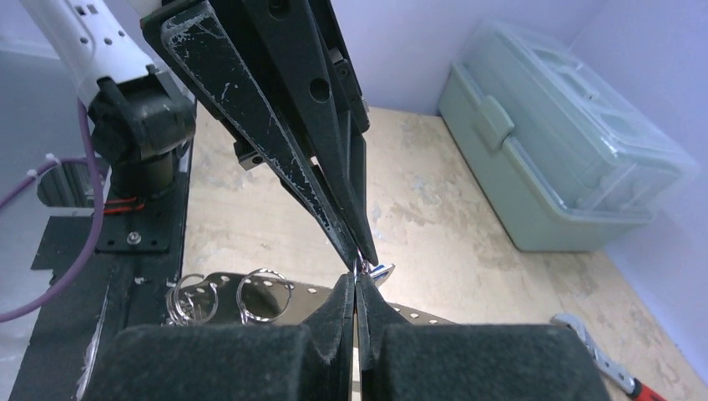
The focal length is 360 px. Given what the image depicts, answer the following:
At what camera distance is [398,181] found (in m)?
0.614

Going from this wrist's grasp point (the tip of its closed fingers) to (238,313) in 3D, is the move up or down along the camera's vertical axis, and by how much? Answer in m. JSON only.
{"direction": "down", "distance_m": 0.088}

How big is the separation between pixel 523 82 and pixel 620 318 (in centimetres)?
40.6

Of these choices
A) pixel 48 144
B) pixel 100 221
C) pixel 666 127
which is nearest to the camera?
pixel 100 221

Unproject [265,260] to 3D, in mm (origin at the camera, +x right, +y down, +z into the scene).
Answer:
(-114, 66, 436)

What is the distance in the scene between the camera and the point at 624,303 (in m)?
0.589

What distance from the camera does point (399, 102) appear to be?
79.7cm

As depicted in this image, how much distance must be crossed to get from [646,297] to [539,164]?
1.047 feet

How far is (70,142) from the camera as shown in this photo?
0.451 meters

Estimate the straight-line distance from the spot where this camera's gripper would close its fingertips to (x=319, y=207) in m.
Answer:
0.031

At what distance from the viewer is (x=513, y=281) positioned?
543 mm

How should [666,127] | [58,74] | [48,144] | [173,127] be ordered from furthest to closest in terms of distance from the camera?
[666,127], [58,74], [48,144], [173,127]

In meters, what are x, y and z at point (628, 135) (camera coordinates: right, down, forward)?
(0.366, -0.095, 0.490)

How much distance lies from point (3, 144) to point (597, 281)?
33.92 inches

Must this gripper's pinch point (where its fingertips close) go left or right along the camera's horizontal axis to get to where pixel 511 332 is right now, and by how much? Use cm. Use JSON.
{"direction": "right", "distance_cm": 1.6}

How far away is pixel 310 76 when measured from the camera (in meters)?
0.142

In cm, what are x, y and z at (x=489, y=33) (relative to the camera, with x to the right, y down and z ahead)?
(24.4, -32.4, 68.1)

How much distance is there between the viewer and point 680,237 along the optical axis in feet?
1.930

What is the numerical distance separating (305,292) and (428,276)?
175 mm

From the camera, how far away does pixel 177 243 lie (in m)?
0.410

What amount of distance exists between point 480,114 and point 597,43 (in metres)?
0.328

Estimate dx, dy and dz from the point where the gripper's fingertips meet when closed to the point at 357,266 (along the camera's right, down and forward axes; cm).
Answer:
(0.1, 0.1, 1.7)

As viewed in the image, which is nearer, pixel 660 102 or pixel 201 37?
pixel 201 37

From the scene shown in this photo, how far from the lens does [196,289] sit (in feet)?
1.257

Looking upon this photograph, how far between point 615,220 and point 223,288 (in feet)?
1.825

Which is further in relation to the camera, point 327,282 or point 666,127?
point 666,127

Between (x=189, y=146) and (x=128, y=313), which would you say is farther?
(x=189, y=146)
